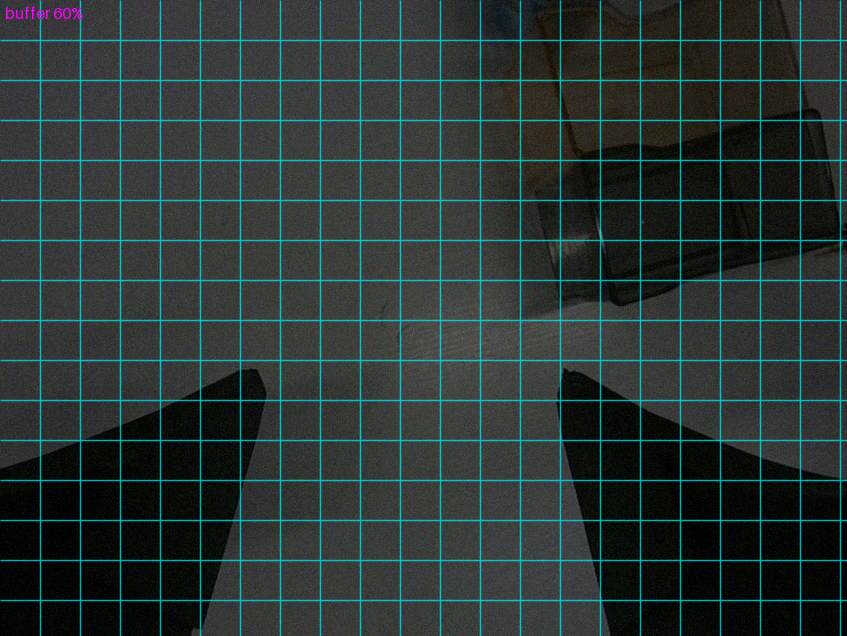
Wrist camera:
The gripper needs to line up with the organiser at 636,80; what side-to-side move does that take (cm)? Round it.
right by 15

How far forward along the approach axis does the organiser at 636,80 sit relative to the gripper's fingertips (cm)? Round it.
27

